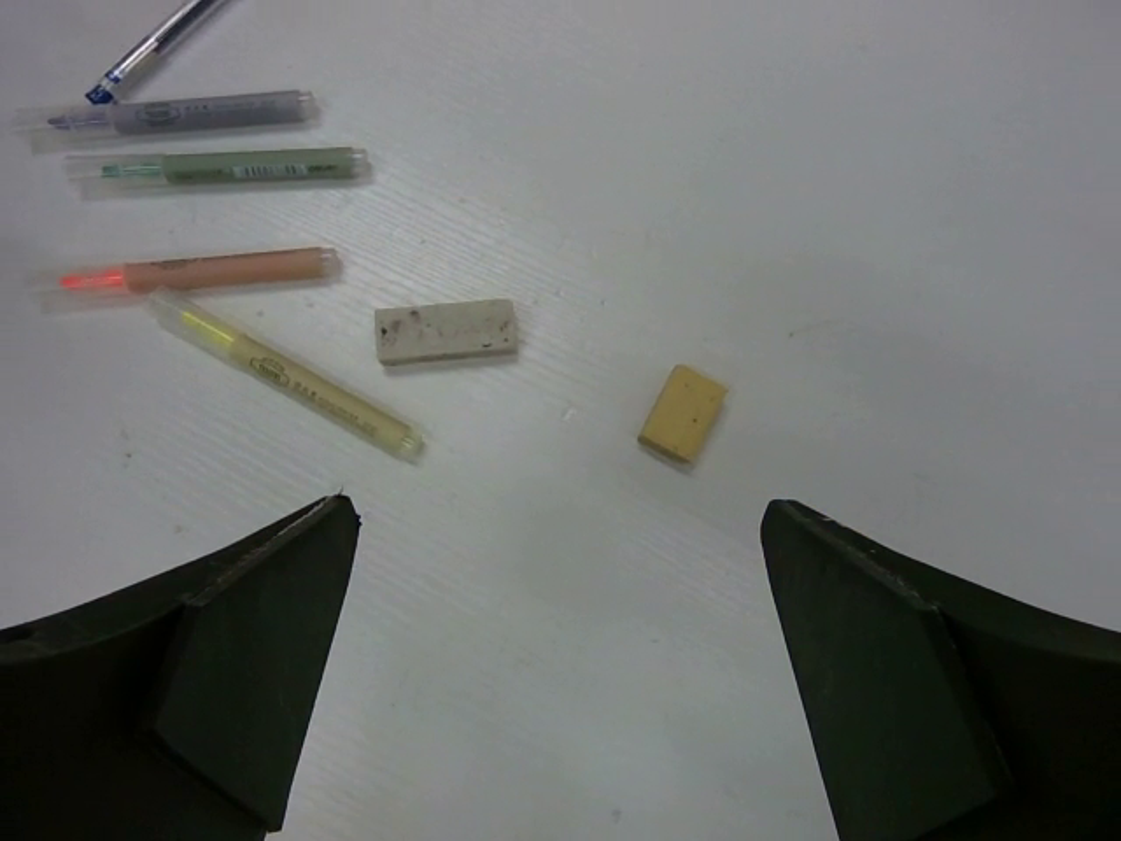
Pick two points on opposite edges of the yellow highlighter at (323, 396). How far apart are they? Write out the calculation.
Actual span ≈ 12.4 cm
Endpoints: (150, 299), (419, 450)
Apparent span = √((419 − 150)² + (450 − 299)²) = 308 px
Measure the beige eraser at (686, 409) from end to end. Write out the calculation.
Actual span ≈ 3.4 cm
Endpoints: (664, 454), (703, 375)
Apparent span = √((703 − 664)² + (454 − 375)²) = 88 px
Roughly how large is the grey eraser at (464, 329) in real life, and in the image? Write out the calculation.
Actual span ≈ 5.3 cm
Endpoints: (378, 338), (515, 325)
Apparent span = √((515 − 378)² + (338 − 325)²) = 138 px
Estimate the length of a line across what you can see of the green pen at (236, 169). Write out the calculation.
Actual span ≈ 12.3 cm
Endpoints: (69, 175), (370, 165)
Apparent span = √((370 − 69)² + (175 − 165)²) = 301 px
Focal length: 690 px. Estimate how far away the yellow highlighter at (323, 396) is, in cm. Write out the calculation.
Depth = focal length × actual span / apparent span = 690 × 12.4 / 308 = 27.8 cm
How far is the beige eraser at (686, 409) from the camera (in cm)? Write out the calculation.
Depth = focal length × actual span / apparent span = 690 × 3.4 / 88 = 26.7 cm
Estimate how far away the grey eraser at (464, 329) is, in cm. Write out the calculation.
Depth = focal length × actual span / apparent span = 690 × 5.3 / 138 = 26.5 cm
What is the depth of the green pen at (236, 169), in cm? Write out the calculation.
Depth = focal length × actual span / apparent span = 690 × 12.3 / 301 = 28.2 cm
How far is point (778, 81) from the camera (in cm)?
30.2
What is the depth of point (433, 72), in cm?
29.6
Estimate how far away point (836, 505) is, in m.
0.269
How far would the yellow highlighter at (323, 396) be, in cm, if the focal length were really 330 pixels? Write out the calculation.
Depth = focal length × actual span / apparent span = 330 × 12.4 / 308 = 13.3 cm
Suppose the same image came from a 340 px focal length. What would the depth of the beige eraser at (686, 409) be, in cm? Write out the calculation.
Depth = focal length × actual span / apparent span = 340 × 3.4 / 88 = 13.1 cm
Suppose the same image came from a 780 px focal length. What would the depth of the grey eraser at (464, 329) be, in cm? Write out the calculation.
Depth = focal length × actual span / apparent span = 780 × 5.3 / 138 = 30.0 cm
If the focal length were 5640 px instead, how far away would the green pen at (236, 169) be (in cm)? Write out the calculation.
Depth = focal length × actual span / apparent span = 5640 × 12.3 / 301 = 230.5 cm
